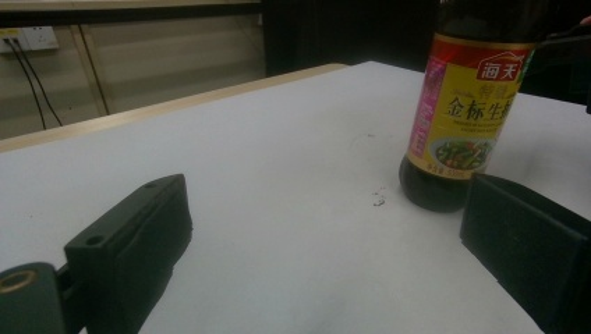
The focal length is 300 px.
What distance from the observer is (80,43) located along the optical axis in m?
1.200

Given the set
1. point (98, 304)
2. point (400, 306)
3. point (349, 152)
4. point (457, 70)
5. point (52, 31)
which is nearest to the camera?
point (98, 304)

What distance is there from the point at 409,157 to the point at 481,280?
0.338ft

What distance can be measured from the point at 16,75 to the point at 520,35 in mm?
1478

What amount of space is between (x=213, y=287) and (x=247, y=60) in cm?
184.4

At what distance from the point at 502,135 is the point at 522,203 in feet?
1.255

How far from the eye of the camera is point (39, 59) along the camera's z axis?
3.705 ft

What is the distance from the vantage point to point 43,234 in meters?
0.219

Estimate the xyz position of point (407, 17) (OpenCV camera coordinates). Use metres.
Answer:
(0.331, -0.444, 0.889)

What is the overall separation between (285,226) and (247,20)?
5.862ft

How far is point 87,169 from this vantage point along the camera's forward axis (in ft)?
0.964

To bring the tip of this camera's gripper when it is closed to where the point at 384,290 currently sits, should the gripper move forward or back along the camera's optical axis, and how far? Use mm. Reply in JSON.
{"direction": "forward", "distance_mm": 72}

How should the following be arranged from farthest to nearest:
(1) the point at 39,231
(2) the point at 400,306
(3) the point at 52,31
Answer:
1. (3) the point at 52,31
2. (1) the point at 39,231
3. (2) the point at 400,306

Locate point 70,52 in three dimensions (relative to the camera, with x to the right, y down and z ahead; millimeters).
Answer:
(-895, -458, 1191)

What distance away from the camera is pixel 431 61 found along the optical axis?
218 millimetres

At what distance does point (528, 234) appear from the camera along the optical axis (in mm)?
63

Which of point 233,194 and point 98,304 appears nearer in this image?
point 98,304

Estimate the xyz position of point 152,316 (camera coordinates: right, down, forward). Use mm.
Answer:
(-79, 83, 166)

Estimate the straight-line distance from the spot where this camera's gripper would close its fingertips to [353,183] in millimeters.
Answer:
175

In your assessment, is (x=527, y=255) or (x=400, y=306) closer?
(x=527, y=255)

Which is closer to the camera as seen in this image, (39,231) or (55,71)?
(39,231)

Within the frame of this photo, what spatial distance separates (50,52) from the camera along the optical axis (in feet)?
3.765

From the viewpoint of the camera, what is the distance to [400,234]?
22.7cm

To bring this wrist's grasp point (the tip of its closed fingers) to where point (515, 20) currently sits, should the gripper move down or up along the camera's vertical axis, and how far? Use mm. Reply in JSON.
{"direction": "up", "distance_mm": 93}

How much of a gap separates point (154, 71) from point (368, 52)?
1.032 meters

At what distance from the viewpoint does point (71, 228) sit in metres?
0.225

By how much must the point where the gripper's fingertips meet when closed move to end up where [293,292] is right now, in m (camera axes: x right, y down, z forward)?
(-0.011, 0.068, 0.068)
